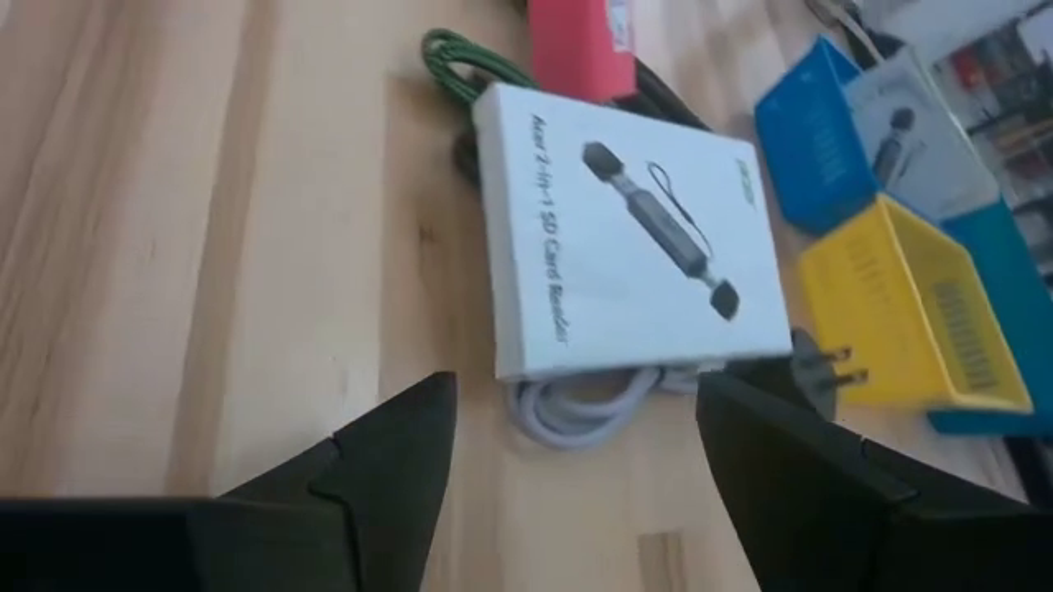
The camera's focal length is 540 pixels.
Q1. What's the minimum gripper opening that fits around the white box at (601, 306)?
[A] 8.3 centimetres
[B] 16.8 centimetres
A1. [A]

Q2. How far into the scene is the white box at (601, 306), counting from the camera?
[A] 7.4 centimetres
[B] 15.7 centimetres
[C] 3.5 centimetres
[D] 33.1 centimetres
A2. [B]

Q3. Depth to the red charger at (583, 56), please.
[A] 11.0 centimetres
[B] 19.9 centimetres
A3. [B]

